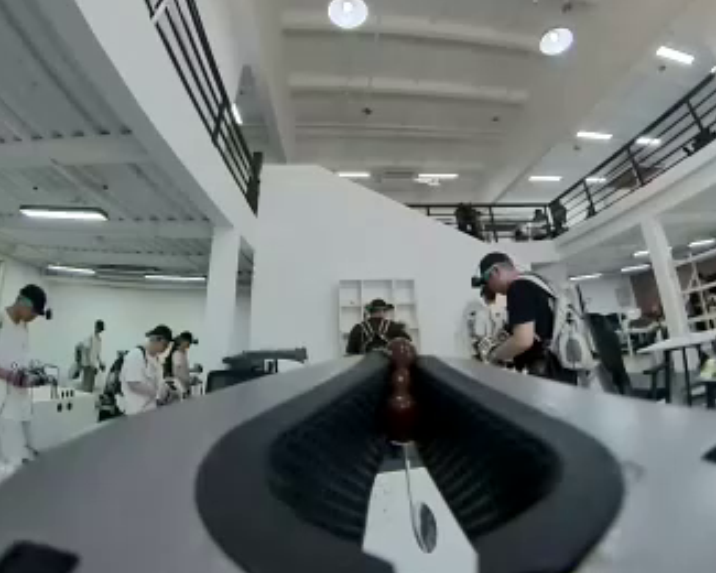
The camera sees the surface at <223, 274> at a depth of 3.7 m.
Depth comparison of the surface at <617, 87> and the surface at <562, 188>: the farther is the surface at <562, 188>.
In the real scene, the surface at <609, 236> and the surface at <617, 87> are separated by 3.1 m, point to point.
